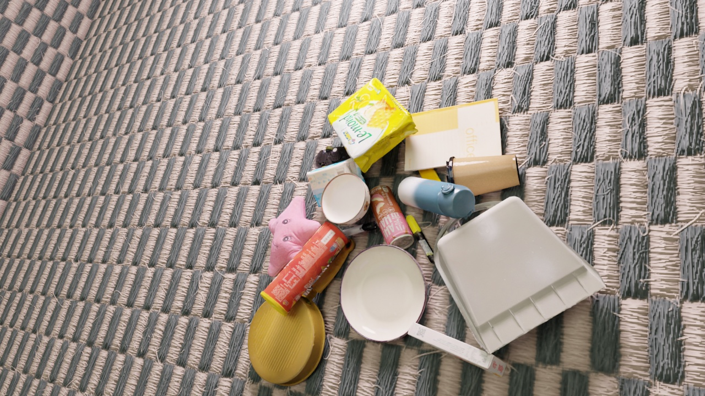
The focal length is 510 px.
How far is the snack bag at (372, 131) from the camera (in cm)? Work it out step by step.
Edge pixels: (348, 155), (406, 109)
True span across the view: about 16.9 cm
Span in pixels = sqrt((406 - 348)^2 + (155 - 109)^2) = 74 px
Depth = focal length * true span / span in pixels = 510 * 16.9 / 74 = 116.5 cm
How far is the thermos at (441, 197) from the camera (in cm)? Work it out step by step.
Edge pixels: (398, 188), (475, 205)
True span across the view: about 15.4 cm
Span in pixels = sqrt((475 - 398)^2 + (205 - 188)^2) = 79 px
Depth = focal length * true span / span in pixels = 510 * 15.4 / 79 = 99.4 cm
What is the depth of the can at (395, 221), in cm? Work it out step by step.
Edge pixels: (374, 187), (403, 249)
True span across the view: about 14.7 cm
Span in pixels = sqrt((403 - 374)^2 + (249 - 187)^2) = 68 px
Depth = focal length * true span / span in pixels = 510 * 14.7 / 68 = 110.2 cm
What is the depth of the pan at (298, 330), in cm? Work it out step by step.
Edge pixels: (349, 241), (307, 378)
True span across the view: about 31.7 cm
Span in pixels = sqrt((349 - 307)^2 + (378 - 241)^2) = 143 px
Depth = focal length * true span / span in pixels = 510 * 31.7 / 143 = 113.1 cm
